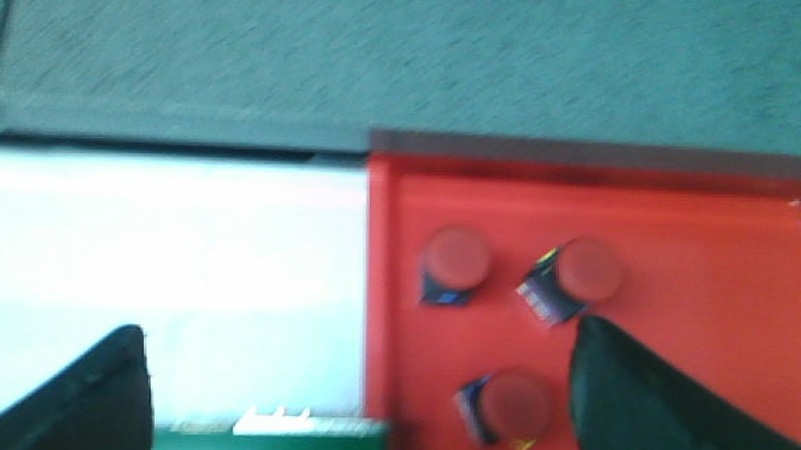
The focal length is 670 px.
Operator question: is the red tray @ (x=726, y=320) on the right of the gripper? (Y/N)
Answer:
Y
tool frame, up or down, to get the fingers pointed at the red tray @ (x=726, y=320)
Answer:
down
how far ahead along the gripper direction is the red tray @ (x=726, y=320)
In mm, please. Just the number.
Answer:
292
